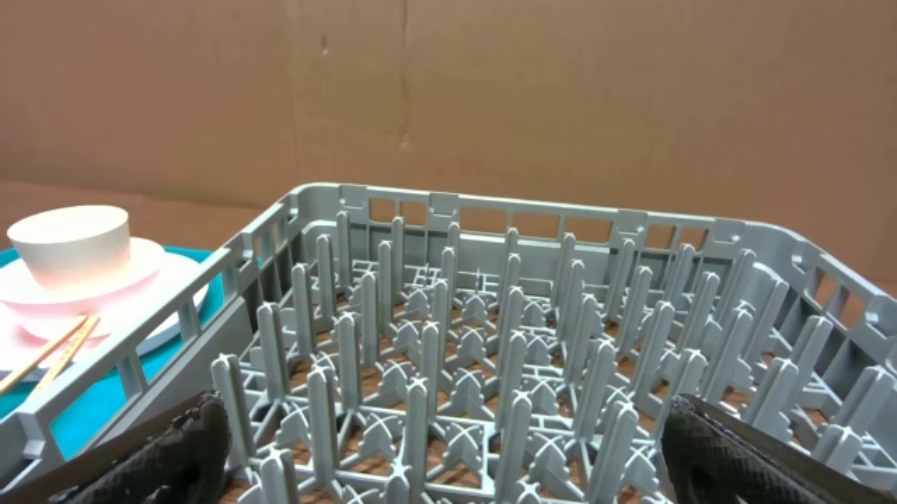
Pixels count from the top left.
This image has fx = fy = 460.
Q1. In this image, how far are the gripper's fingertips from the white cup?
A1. 14.9in.

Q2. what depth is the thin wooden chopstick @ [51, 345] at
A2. 12.7in.

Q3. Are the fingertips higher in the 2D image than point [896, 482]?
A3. Yes.

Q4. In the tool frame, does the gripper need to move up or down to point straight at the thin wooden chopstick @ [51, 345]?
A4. Down.

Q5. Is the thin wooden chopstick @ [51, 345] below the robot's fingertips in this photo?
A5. No.

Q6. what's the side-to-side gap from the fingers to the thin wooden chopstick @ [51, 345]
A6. 11.2in to the left.

